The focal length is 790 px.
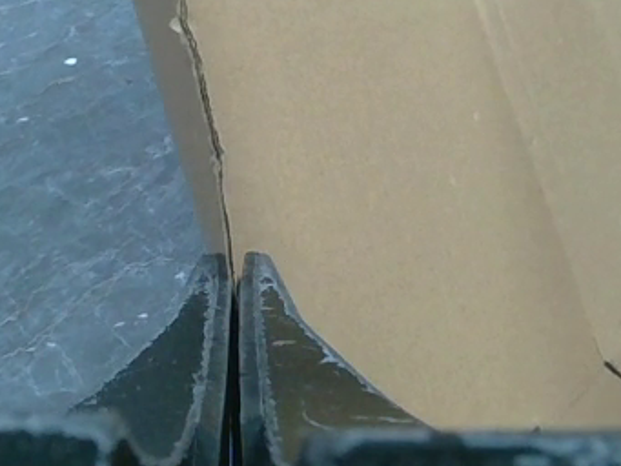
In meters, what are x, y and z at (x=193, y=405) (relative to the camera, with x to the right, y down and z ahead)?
(-0.012, 0.017, 0.081)

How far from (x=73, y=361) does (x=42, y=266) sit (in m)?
0.06

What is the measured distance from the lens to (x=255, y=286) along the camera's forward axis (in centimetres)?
12.3

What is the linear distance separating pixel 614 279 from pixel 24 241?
0.26 m

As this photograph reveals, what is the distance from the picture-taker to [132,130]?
1.373ft

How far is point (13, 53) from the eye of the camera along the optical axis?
462 mm

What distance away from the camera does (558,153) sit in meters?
0.30

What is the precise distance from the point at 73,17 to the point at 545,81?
1.028 ft

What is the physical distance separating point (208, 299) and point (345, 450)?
8.4 cm

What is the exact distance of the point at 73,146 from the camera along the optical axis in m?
0.41

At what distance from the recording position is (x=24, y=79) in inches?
17.50

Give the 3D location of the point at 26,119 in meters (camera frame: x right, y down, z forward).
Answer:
(-0.158, -0.063, 0.422)

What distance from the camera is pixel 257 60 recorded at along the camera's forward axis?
204 millimetres

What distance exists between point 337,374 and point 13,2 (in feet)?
1.58

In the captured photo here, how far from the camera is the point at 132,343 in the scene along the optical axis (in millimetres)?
334

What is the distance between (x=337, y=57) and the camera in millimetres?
229

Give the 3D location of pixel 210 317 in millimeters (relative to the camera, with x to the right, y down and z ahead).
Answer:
(-14, 12, 109)

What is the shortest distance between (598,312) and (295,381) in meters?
0.26
